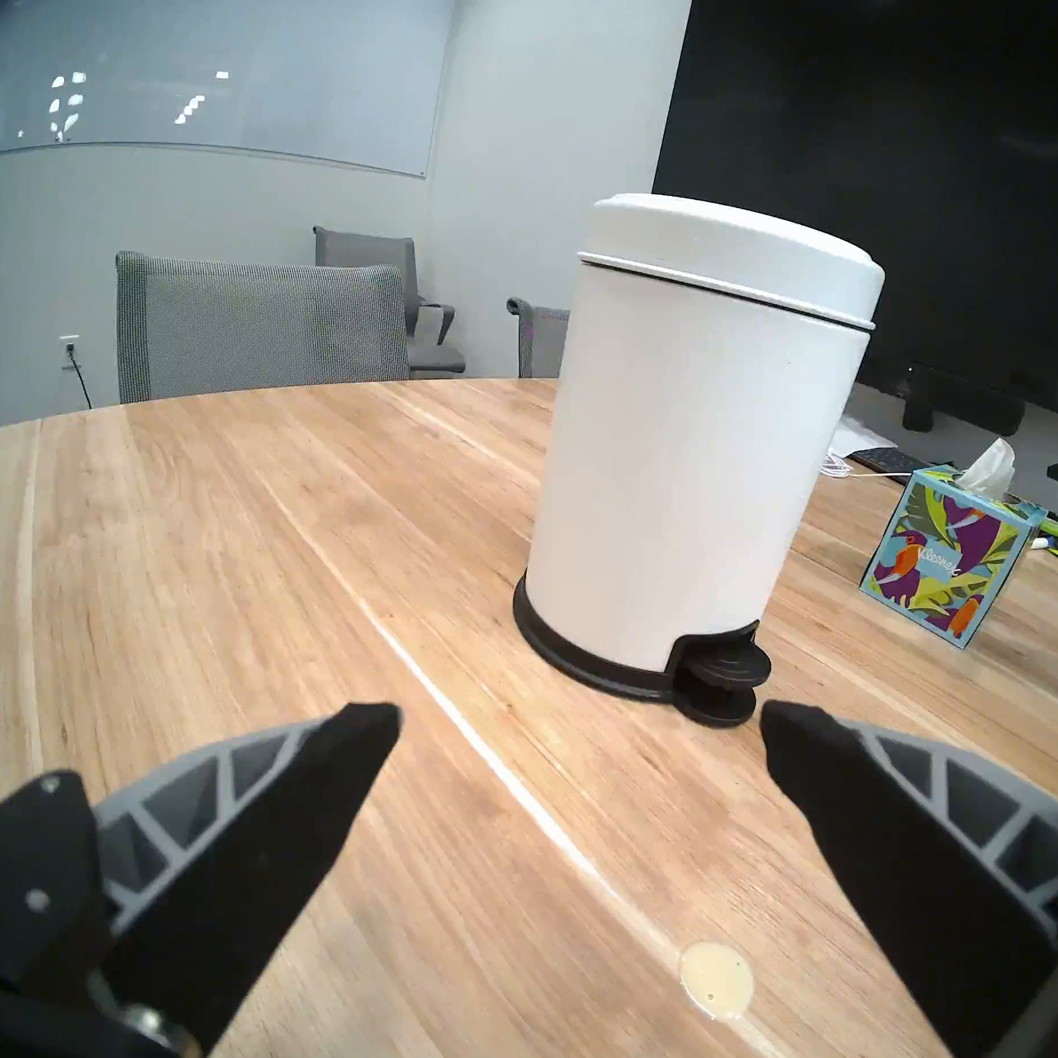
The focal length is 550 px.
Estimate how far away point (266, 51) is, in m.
1.607
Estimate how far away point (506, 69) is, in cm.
182.0
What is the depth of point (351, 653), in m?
0.329
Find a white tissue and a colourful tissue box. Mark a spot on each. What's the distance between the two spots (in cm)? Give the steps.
White tissue: pixel (987, 478), depth ≈ 45.5 cm
Colourful tissue box: pixel (947, 553), depth ≈ 47.5 cm
Gap across the image ≈ 7.1 cm
Depth gap = 47.5 − 45.5 = 2.0 cm
Straight-line distance = √(gap across the image² + depth gap²) = √(7.1² + 2.0²) = 7.4 cm
